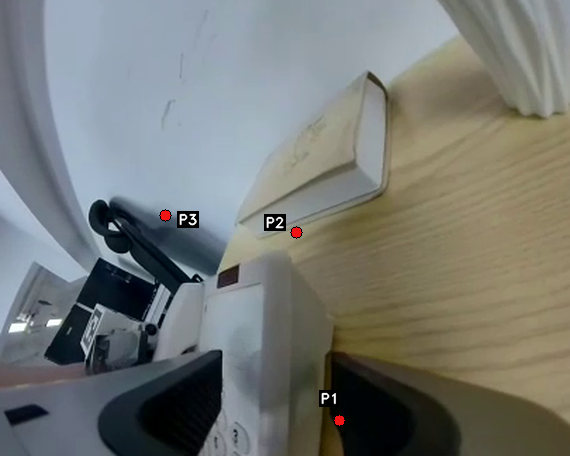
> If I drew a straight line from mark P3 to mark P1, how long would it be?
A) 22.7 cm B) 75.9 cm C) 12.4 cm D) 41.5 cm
B
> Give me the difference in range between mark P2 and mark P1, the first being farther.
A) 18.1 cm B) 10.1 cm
A
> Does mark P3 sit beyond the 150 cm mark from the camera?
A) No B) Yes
A
